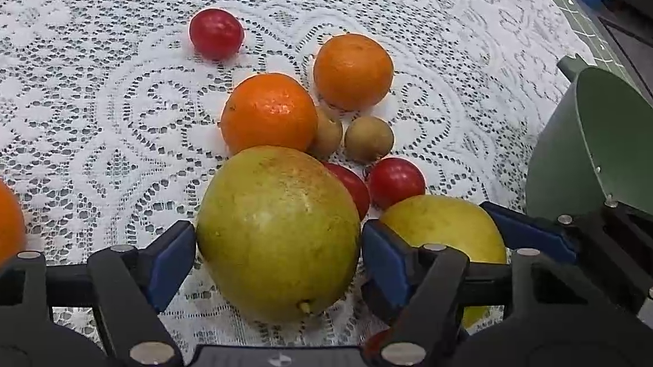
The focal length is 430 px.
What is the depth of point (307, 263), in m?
0.126
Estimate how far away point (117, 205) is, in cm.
18.6
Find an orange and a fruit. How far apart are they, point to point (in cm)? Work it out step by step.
Orange: pixel (269, 110), depth ≈ 19.1 cm
Fruit: pixel (278, 229), depth ≈ 12.7 cm
Offset across the image ≈ 3.9 cm
Depth offset = 19.1 − 12.7 = 6.4 cm
Total distance = √(offset across the image² + depth offset²) = √(3.9² + 6.4²) = 7.5 cm
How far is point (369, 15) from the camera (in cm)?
33.2
